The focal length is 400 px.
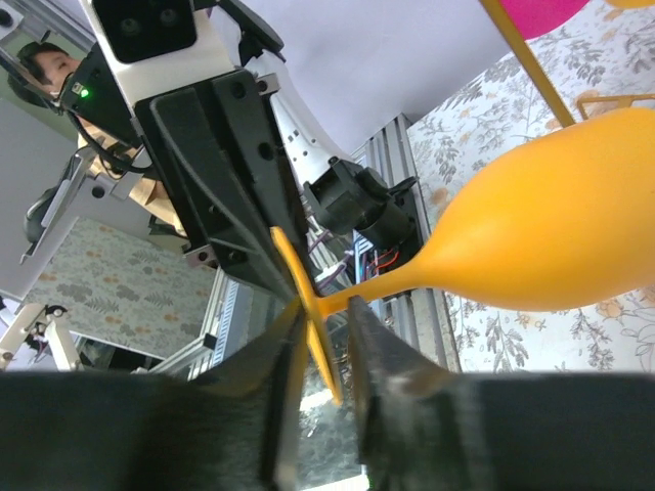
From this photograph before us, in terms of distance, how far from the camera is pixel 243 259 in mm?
228

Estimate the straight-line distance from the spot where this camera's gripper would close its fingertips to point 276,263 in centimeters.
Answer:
4.0

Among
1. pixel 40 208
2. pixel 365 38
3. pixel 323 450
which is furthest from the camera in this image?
pixel 365 38

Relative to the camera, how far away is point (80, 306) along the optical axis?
197.2 cm

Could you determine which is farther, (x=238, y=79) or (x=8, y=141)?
(x=8, y=141)

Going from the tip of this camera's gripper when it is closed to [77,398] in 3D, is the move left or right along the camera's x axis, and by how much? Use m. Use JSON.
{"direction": "left", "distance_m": 0.020}

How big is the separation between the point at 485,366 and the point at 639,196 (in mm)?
287

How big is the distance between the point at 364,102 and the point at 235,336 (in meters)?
0.517

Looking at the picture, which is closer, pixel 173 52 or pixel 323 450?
pixel 173 52

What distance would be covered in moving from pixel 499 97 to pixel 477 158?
111 mm

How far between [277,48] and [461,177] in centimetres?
32.6

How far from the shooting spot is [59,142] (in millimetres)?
2340

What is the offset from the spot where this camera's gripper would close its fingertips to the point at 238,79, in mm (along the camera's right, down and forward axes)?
(-44, -101, 44)

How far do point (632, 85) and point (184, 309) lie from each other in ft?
7.572

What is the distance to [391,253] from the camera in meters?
0.553

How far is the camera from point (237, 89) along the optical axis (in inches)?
7.69

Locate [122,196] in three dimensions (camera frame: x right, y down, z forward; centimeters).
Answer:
(-43.6, -11.1, 83.1)

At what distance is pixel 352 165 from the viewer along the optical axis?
1.627 feet

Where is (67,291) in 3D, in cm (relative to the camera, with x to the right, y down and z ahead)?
(-131.6, 20.4, 197.5)

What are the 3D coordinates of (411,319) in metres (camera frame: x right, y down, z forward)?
(0.097, 0.083, 0.480)

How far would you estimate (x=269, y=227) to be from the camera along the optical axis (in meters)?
0.190

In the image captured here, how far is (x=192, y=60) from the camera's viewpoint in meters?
0.196

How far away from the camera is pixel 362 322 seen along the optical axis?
10.9 centimetres

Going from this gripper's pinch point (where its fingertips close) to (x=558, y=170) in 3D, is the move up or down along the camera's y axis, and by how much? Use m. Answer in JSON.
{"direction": "up", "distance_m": 0.047}

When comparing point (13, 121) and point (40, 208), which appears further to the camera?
point (13, 121)

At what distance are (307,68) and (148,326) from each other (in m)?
1.846

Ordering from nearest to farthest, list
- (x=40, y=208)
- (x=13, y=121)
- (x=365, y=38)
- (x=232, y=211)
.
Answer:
(x=232, y=211)
(x=40, y=208)
(x=365, y=38)
(x=13, y=121)
